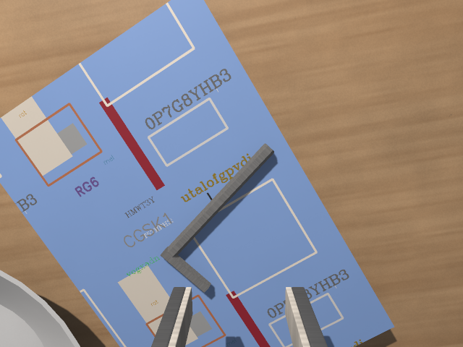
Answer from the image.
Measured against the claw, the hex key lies left.
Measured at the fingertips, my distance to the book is 0.08m.
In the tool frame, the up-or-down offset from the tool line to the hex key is 0.03m up.
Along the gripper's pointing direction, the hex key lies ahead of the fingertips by 0.03m.
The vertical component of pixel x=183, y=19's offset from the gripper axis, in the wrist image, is 0.12m up.
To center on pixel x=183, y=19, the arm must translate left.
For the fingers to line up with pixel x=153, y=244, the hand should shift 0.05m left.
